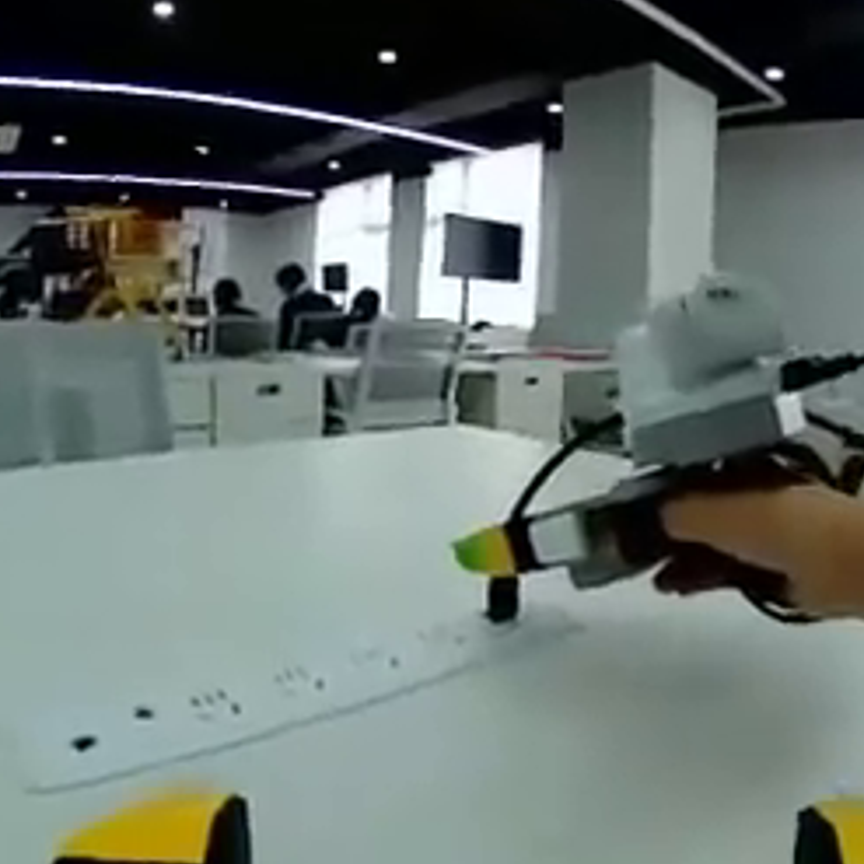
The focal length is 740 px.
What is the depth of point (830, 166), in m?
4.44
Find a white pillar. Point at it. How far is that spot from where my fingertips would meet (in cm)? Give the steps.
Where the fingertips would meet: pixel (496, 738), depth: about 12.4 cm
White pillar: pixel (634, 194), depth: about 397.4 cm
Ahead = object depth - fingertip depth = 397.4 - 12.4 = 385.0 cm
Right of the fingertips: about 70.5 cm
Down from the fingertips: about -151.8 cm
Straight-line distance = sqrt(ahead^2 + right^2 + down^2) = sqrt(385.0^2 + 70.5^2 + (-151.8)^2) = 419.8 cm
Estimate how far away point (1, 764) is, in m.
0.21
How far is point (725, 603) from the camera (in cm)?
43.7
